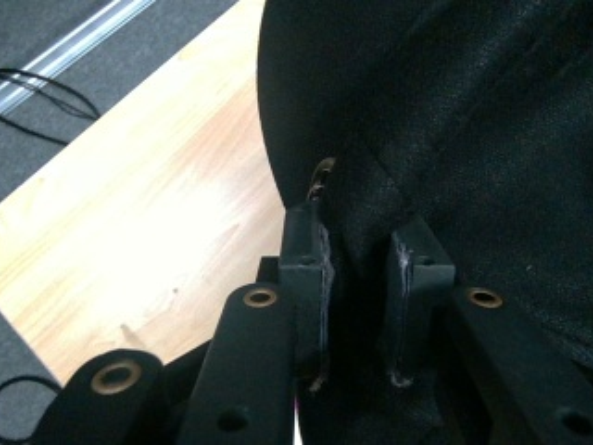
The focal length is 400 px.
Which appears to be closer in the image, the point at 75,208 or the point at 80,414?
the point at 80,414

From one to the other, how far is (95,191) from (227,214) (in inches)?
5.61

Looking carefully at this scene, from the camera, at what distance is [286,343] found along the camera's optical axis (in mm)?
64

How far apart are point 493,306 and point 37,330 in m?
0.463

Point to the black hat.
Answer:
(512, 147)

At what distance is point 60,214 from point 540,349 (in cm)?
46.8

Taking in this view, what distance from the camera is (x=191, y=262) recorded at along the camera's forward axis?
420mm

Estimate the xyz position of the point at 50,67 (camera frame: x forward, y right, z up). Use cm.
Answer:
(111.3, -66.8, 42.1)

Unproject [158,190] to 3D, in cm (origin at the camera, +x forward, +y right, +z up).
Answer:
(43.2, -14.6, 3.4)

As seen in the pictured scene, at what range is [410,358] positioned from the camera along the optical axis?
0.084 m

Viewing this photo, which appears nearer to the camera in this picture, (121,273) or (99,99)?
(121,273)

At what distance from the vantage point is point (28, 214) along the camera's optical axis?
0.432 meters

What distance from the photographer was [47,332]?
41.3 centimetres

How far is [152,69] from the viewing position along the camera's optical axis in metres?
1.110

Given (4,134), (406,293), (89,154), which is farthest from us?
(4,134)

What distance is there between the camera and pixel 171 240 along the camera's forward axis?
423 mm

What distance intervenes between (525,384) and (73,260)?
0.453 m

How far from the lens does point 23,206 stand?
43.3 cm
